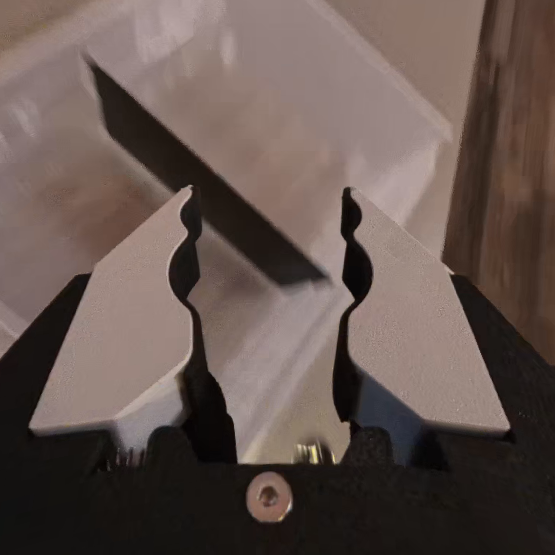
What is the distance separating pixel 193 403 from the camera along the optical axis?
7.9 centimetres

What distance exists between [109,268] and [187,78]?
28.8 cm

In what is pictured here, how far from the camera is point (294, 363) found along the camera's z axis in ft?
1.020

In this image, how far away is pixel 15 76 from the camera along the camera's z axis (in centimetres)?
18.7

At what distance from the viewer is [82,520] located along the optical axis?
5.3cm

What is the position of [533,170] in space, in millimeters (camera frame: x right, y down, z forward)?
(1001, -435, 1506)

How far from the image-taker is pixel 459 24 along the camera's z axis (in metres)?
0.457

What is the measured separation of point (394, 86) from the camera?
0.939ft

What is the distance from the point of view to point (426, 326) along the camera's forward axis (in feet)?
0.268

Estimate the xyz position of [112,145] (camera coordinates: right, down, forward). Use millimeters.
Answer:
(-129, -106, 292)

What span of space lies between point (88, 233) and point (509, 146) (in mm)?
1666

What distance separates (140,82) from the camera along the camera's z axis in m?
0.297

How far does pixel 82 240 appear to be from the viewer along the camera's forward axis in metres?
0.275

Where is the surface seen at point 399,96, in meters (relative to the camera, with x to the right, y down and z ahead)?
(0.095, -0.145, 0.291)
